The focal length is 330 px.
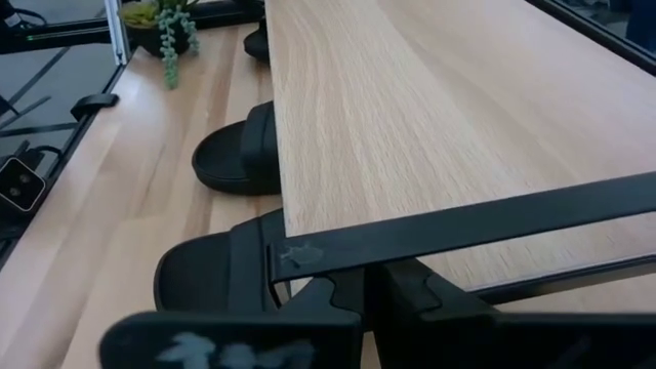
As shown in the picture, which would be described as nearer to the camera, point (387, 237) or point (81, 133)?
point (387, 237)

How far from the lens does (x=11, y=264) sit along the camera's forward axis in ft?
0.95

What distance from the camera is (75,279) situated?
0.28m

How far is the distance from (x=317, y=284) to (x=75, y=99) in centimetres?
56.1

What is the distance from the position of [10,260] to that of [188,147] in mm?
187

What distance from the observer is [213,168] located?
31.8 cm

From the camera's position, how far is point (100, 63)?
1.783 feet

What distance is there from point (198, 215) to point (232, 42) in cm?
37.2

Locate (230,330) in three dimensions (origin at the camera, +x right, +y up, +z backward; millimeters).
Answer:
(-10, -15, -34)

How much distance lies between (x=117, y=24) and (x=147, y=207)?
390 mm

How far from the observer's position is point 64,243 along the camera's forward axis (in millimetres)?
301

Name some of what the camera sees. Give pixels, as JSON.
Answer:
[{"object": "black bar", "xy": [411, 238]}]

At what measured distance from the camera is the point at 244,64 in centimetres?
51.0

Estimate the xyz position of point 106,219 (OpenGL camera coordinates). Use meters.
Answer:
(-0.217, -0.033, -0.317)

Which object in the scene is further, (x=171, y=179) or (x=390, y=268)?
(x=171, y=179)

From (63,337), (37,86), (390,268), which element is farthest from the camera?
(37,86)

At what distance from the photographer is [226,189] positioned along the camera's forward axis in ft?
1.05

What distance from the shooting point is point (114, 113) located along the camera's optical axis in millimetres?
439
